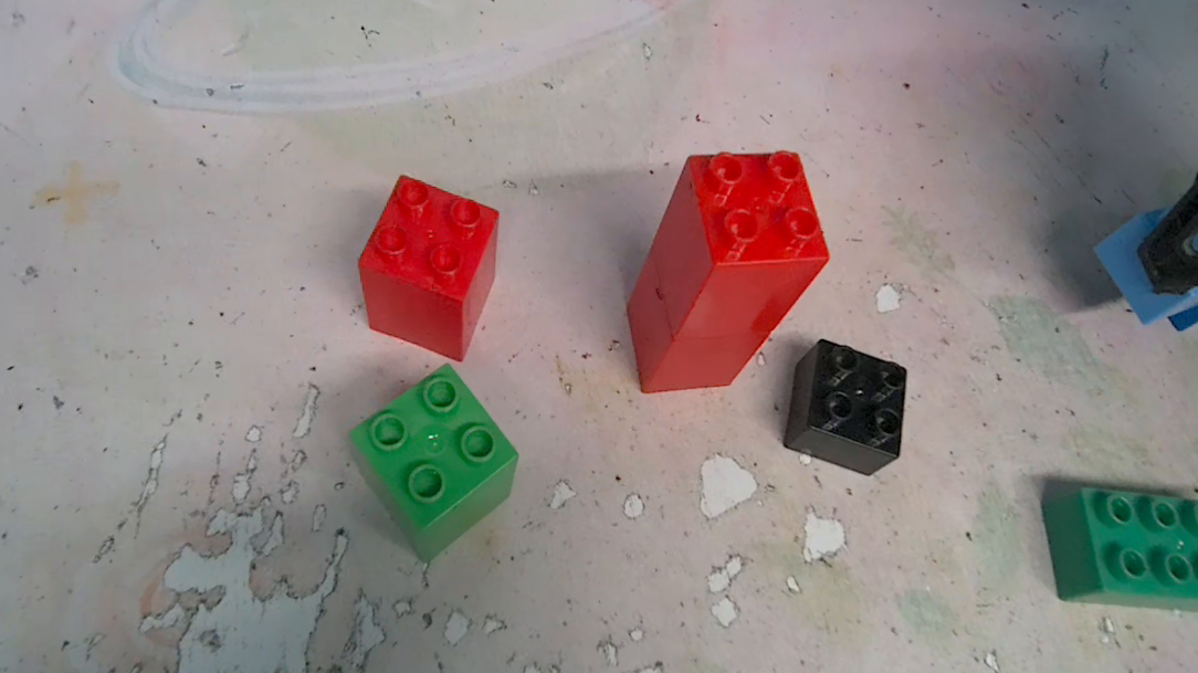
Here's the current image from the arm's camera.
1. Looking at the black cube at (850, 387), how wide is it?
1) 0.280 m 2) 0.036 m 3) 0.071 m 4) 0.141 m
2) 0.036 m
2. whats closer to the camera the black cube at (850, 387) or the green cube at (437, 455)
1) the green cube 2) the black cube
1) the green cube
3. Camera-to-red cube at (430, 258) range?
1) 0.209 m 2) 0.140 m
1) 0.209 m
